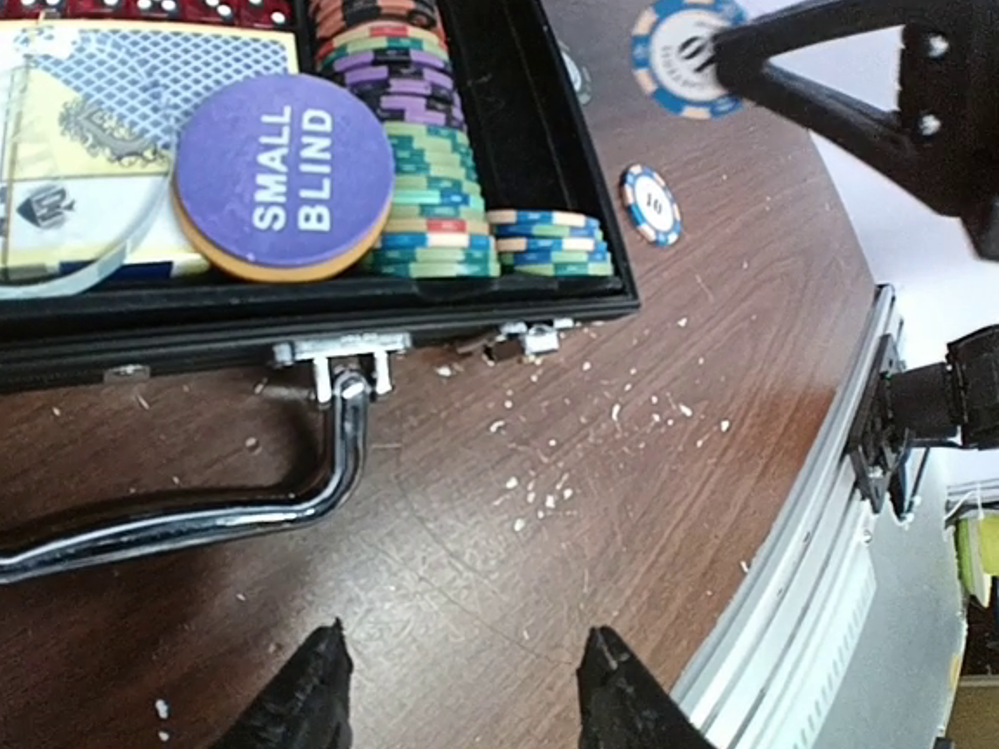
**Question:** How far from the tips of my gripper is the blue-white poker chip located at column 673, row 32?
a: 11.8 in
b: 3.6 in
c: 6.5 in
**Answer:** c: 6.5 in

**Question:** Camera view: the purple disc located at column 283, row 175 left or right of the gripper?
a: left
b: right
**Answer:** a: left

**Question:** How far would my fingertips travel in a straight line to get to the case handle located at column 169, row 522?
a: 1.3 in
b: 11.0 in
c: 2.7 in
d: 5.4 in
**Answer:** c: 2.7 in

